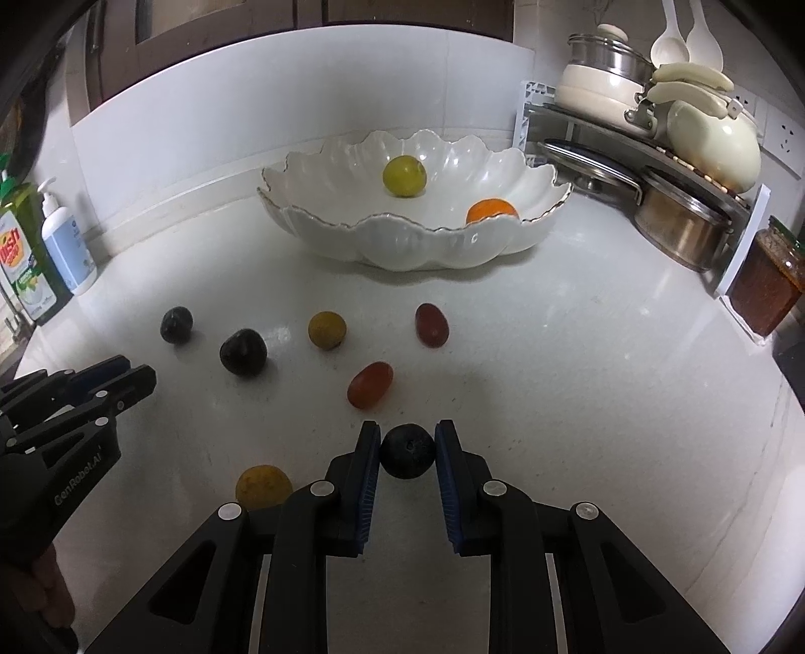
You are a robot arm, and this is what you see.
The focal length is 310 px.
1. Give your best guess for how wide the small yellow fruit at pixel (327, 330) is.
2.3 cm
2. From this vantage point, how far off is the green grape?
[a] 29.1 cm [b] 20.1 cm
[a] 29.1 cm
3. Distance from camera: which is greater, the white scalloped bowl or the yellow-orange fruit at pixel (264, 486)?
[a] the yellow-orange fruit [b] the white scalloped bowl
[b] the white scalloped bowl
